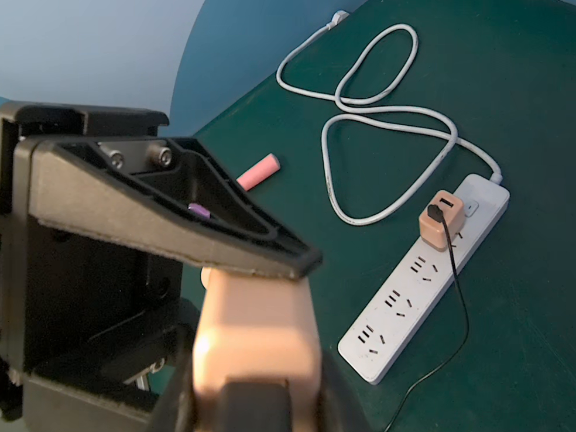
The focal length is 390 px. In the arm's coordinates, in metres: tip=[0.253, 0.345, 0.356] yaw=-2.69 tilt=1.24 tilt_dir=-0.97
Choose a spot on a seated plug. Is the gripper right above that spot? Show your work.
Seated plug: pixel (251, 428)
Where the gripper would land: (268, 387)
Error right in the image ≈ 0.006 m, ignoring height (the point only appears left of the landing spot because of the viewpoint)
Error up in the image ≈ -0.013 m
Image right, in the arm's axes = (cos(yaw), sin(yaw)) = (cos(-2.69), sin(-2.69)) = (-0.900, -0.436)
Image up, in the arm's axes = (-sin(yaw), cos(yaw)) = (0.436, -0.900)
Move = error right × image right + error up × image up = 0.006 × (-0.900, -0.436) + (-0.013) × (0.436, -0.900) = (-0.011, 0.009) m
New position = tip + move = (0.253, 0.345) + (-0.011, 0.009) = (0.242, 0.354) m
Length of the move = √((-0.011)² + 0.009²) = 0.014 m
Lined up (within 0.02 m)? 0.014 < 0.02, so yes
